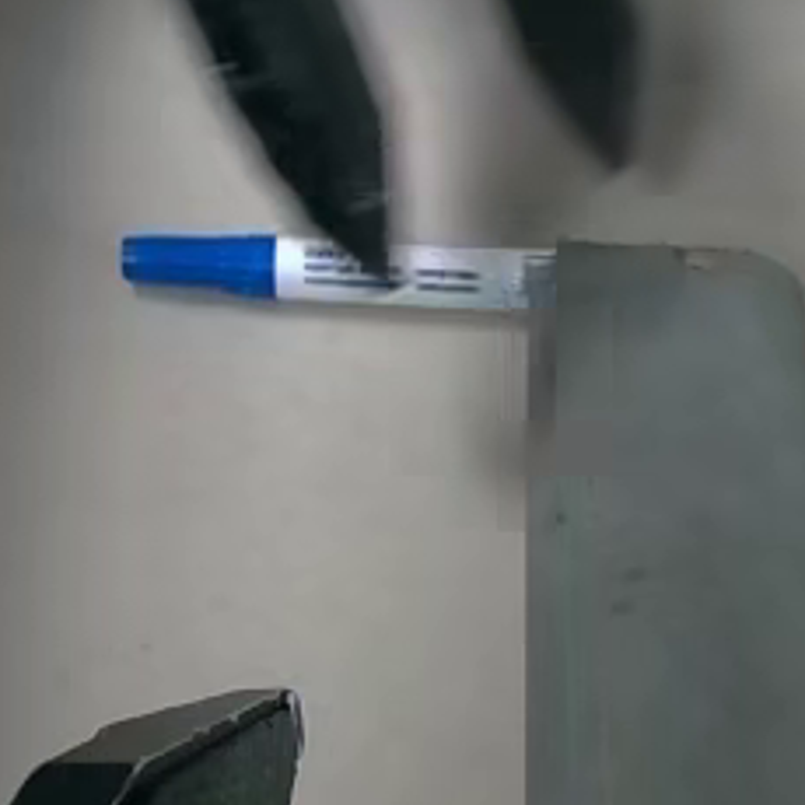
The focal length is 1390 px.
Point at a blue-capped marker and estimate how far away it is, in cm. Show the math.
Location: (250, 264)
Endpoints: (123, 260), (539, 282)
Size in the image = √((539 - 123)² + (282 - 260)²) = 417 px
Physical size ≈ 8.0 cm
Depth = focal length · physical size / size in the image = 1390 · 8.0 / 417 = 26.7 cm
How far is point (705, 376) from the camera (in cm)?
26.0
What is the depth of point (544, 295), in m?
0.268
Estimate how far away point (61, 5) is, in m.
0.300
